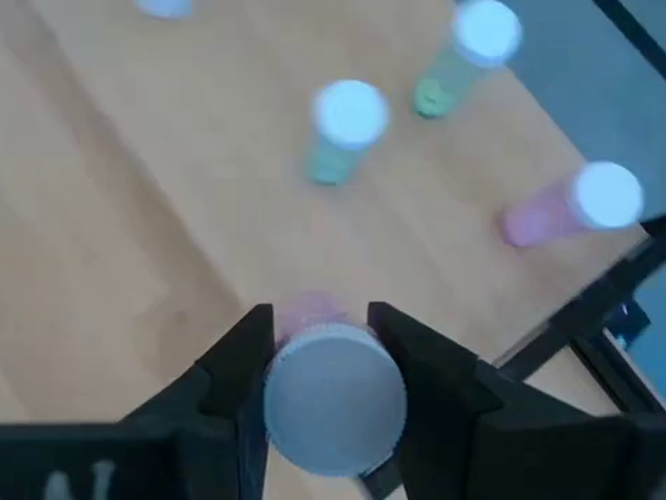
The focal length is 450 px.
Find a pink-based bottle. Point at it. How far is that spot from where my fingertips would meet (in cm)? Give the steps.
Where the fingertips would meet: at (324, 322), depth ≈ 10.9 cm
Pink-based bottle: at (593, 202), depth ≈ 17.1 cm
Forward = object depth − fingertip depth = 17.1 − 10.9 = 6.2 cm
Right of the fingertips ≈ 10.9 cm
Down from the fingertips ≈ -3.5 cm
Distance = √(forward² + right² + down²) = √(6.2² + 10.9² + (-3.5)²) = 13.0 cm
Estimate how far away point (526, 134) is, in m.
0.24
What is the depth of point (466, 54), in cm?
18.4
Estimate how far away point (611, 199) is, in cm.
17.0
